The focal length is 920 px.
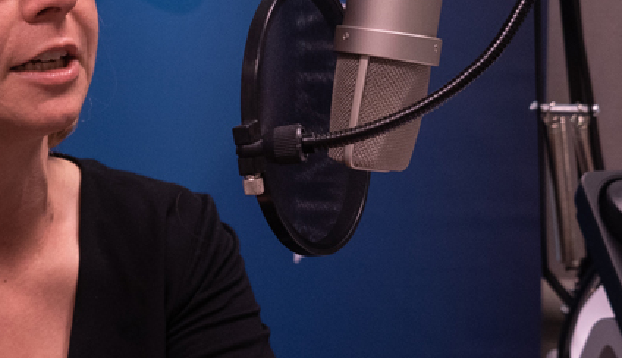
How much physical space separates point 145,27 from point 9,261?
0.63 metres

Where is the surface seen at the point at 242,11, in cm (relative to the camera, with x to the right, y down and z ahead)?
(-12, -30, 162)

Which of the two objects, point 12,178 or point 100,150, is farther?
point 100,150

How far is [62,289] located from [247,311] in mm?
229

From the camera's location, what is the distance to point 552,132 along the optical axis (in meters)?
1.47

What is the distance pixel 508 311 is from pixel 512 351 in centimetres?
9

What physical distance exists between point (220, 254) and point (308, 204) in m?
0.50

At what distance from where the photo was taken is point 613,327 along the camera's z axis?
1.10 meters

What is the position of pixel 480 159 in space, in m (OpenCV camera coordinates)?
(0.33, -0.04, 1.84)

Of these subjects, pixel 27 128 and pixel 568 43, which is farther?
pixel 568 43

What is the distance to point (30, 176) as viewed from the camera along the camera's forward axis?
1.08 metres

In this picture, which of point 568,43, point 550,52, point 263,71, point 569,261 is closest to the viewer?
point 263,71

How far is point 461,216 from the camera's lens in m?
1.83

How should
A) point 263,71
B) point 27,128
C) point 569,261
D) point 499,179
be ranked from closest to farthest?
point 263,71 → point 27,128 → point 569,261 → point 499,179

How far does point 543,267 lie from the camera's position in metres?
2.18

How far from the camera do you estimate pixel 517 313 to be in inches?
77.1

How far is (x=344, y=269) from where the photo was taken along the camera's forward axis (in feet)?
5.68

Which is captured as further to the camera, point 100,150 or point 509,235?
point 509,235

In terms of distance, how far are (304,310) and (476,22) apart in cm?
63

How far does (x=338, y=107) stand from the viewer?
0.68 metres

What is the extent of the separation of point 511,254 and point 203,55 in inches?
30.2

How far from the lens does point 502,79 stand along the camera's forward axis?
1849 millimetres

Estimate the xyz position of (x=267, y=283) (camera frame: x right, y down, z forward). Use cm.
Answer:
(-8, 19, 170)
